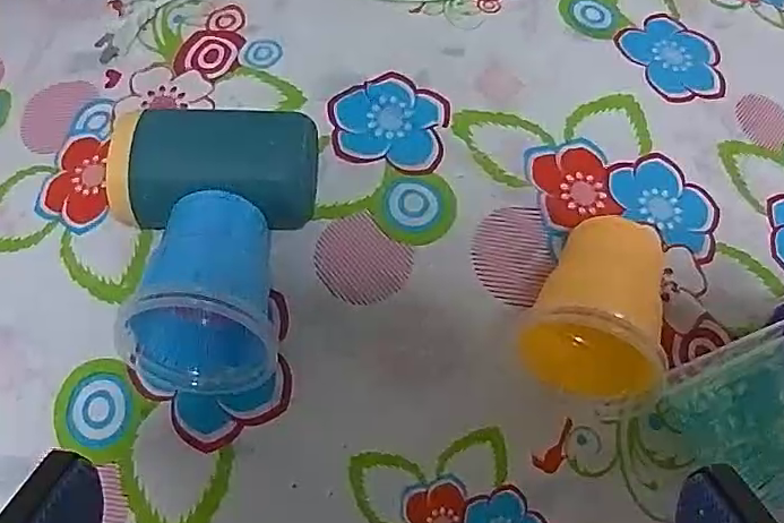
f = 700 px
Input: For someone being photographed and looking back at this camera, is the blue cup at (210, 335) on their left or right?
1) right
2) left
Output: 1) right
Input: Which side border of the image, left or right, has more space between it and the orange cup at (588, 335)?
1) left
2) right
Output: 1) left
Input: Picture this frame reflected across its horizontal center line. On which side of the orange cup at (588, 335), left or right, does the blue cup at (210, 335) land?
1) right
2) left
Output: 2) left
